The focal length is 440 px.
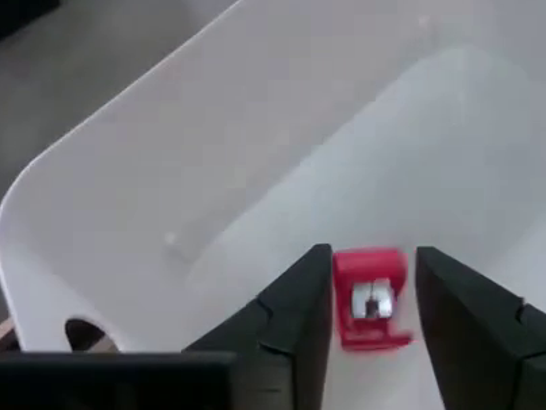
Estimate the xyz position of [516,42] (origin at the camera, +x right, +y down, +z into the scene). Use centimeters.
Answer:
(11.4, -7.6, 19.0)

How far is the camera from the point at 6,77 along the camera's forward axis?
213.8 centimetres

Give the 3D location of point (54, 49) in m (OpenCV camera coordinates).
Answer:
(-0.975, -0.705, 2.115)

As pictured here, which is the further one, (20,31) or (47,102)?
(20,31)

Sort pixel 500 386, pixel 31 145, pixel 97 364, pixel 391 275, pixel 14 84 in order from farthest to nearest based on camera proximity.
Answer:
pixel 14 84
pixel 31 145
pixel 391 275
pixel 500 386
pixel 97 364

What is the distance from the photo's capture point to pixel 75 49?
2.06 metres

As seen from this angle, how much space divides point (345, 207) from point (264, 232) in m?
0.04

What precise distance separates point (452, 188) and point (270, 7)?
0.344ft

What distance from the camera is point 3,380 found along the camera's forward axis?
38 mm

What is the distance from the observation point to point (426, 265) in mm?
91

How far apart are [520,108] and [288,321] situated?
0.544 feet

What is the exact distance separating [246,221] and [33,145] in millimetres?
1860

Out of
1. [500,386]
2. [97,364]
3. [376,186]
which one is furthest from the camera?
[376,186]

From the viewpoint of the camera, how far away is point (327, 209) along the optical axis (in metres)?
0.20

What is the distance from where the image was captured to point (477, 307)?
69 mm

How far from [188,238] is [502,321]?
0.502 ft

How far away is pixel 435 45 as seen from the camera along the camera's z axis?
0.21m

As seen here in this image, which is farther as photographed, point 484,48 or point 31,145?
point 31,145

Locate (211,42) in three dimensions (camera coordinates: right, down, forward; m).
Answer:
(-0.023, -0.062, 0.171)

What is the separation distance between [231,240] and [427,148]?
0.10 meters

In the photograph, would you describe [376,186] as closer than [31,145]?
Yes

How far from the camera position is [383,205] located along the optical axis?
18.6 cm

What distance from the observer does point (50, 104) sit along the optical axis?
1910 millimetres
